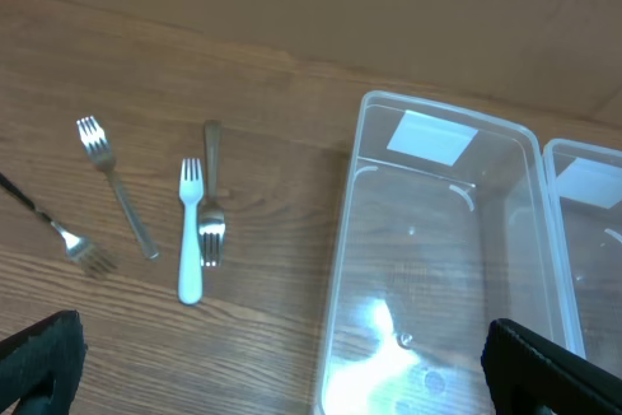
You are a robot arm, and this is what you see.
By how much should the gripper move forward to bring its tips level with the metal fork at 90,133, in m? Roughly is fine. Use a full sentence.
Along where the gripper points, the separation between its tips and the metal fork at 90,133 is 0.37 metres.
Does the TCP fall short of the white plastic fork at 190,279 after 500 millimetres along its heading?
no
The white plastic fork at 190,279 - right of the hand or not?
no
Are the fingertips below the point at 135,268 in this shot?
Yes.
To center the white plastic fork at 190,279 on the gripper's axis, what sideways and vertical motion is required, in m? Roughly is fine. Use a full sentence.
It's 0.09 metres to the left and 0.18 metres down in the gripper's frame.
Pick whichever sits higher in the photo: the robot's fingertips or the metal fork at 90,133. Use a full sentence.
In the photo, the metal fork at 90,133 appears higher than the robot's fingertips.
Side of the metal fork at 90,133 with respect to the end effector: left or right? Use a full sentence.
Relative to the end effector, the metal fork at 90,133 falls on the left.
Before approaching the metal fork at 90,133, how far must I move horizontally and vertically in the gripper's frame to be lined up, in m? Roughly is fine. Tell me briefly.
Go 0.22 metres to the left and 0.08 metres down.
